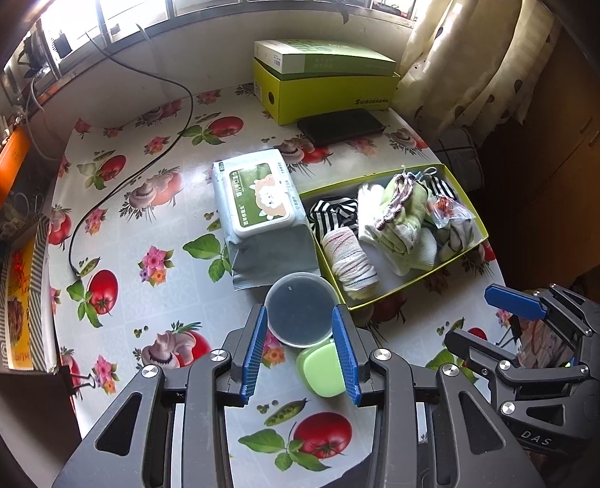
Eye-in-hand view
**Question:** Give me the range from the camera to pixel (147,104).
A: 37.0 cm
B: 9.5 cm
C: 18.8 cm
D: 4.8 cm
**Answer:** A

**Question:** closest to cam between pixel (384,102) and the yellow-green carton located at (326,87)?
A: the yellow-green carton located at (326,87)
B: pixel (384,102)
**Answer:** A

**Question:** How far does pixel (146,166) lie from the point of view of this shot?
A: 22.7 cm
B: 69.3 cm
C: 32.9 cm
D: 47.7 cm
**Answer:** C

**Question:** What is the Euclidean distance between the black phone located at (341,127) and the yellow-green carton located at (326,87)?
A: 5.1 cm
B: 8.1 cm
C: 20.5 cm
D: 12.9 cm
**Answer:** B

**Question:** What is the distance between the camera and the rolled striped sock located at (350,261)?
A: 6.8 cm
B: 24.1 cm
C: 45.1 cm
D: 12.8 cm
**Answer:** B

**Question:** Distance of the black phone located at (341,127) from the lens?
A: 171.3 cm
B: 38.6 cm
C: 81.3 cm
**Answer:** B

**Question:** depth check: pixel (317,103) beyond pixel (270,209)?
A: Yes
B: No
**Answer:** A

